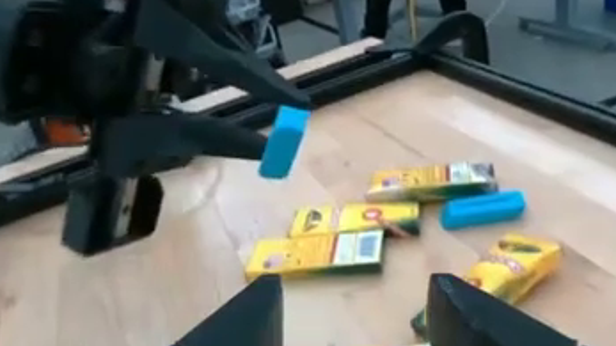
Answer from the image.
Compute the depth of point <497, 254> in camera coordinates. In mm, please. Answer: 343
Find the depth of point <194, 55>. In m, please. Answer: 0.242
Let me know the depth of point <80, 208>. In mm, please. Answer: 264
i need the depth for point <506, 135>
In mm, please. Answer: 510
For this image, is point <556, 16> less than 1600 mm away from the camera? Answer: Nope.
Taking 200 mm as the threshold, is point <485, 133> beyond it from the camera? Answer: Yep.
